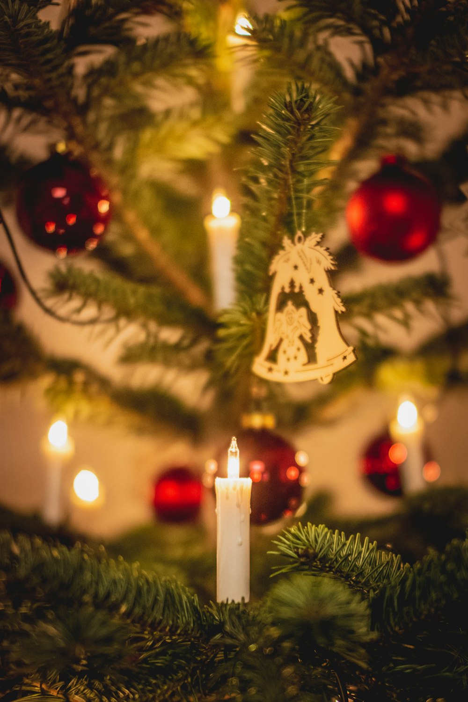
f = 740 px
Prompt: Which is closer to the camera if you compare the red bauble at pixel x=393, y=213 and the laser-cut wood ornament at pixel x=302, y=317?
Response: The laser-cut wood ornament.

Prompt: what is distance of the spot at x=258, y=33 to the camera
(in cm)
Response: About 44.5 centimetres.

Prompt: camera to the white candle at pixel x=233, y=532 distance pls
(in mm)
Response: About 380 millimetres.

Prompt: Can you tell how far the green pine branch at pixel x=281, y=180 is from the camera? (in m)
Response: About 0.410 metres.

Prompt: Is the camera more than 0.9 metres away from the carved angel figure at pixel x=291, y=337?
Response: No.

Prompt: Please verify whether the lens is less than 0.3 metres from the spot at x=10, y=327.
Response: No.

